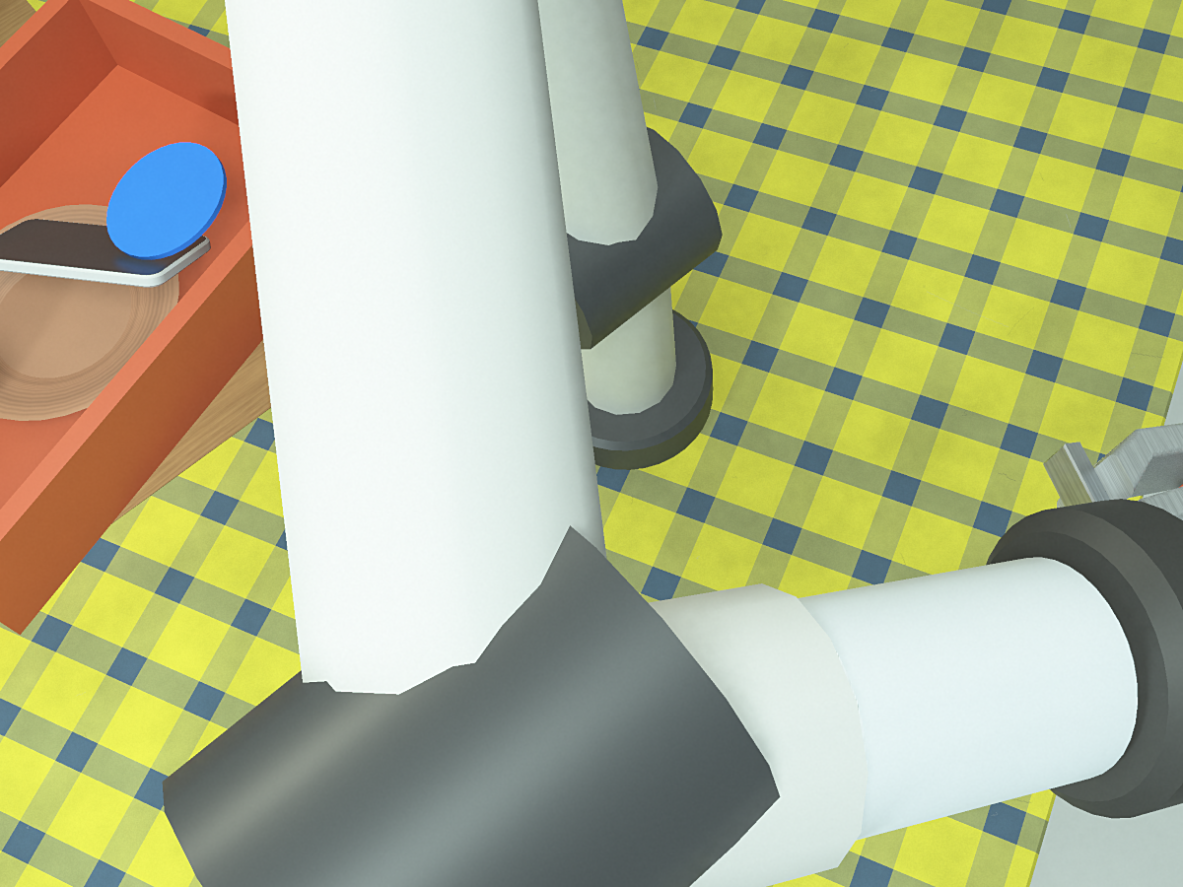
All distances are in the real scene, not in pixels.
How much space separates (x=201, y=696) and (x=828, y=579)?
0.371 m

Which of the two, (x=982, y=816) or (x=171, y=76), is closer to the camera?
(x=982, y=816)

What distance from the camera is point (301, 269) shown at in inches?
9.47

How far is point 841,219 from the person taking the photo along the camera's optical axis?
2.895 feet

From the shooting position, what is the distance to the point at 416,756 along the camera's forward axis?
22.6 cm

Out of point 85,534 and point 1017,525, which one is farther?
point 85,534

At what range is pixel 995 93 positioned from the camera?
3.005 feet

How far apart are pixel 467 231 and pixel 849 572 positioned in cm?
57.5

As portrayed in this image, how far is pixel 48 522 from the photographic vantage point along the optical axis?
78.0 centimetres

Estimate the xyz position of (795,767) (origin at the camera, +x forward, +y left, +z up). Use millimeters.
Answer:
(255, -39, -62)

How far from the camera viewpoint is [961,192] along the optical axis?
0.883 meters

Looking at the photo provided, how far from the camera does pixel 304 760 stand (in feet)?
0.755

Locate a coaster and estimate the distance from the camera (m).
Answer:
(167,201), 0.857 m

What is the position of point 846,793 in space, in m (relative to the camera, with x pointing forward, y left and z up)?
(0.260, -0.050, -0.068)

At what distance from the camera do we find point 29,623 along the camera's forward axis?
80.8 cm

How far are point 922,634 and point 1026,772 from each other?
0.040 metres

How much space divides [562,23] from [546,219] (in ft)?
0.996

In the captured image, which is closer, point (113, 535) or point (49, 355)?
point (113, 535)
